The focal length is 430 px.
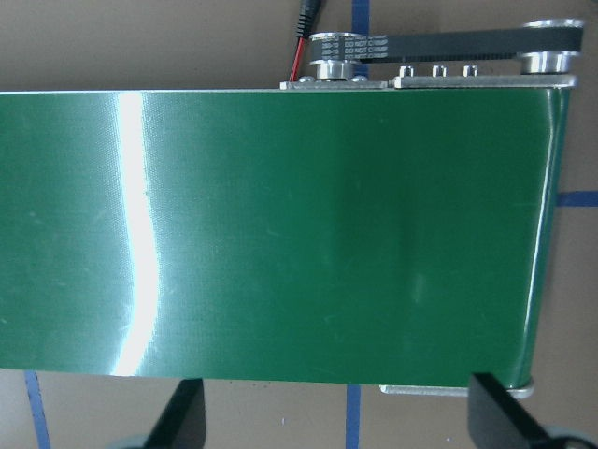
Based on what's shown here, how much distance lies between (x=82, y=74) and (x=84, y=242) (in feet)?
0.380

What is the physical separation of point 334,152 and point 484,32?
8.5 cm

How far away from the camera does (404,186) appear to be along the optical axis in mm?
201

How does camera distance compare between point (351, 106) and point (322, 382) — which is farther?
point (322, 382)

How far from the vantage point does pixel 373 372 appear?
22.4cm

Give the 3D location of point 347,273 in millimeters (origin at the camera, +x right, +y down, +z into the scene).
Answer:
(22, 25, 213)

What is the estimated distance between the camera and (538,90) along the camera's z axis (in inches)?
7.36

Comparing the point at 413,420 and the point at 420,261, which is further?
the point at 413,420

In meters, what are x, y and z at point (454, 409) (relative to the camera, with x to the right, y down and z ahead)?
(0.109, 0.133, 0.309)

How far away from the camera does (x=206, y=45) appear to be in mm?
259

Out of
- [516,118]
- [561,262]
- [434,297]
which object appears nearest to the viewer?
[516,118]

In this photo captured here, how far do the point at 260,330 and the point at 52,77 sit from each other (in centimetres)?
20.5

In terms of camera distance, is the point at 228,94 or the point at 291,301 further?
the point at 291,301

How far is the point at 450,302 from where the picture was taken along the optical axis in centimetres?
21.3

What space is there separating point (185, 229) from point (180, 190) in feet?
0.065

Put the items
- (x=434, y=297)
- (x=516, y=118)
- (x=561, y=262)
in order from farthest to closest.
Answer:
1. (x=561, y=262)
2. (x=434, y=297)
3. (x=516, y=118)

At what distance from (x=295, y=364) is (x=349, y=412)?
4.55 inches

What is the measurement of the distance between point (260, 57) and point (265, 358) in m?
0.173

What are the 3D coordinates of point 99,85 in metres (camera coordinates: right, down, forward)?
(-0.127, -0.086, 0.269)

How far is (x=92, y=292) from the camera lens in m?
0.227

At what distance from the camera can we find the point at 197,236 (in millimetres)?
215

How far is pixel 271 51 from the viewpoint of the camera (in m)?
0.257

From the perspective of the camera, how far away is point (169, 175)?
0.209 metres
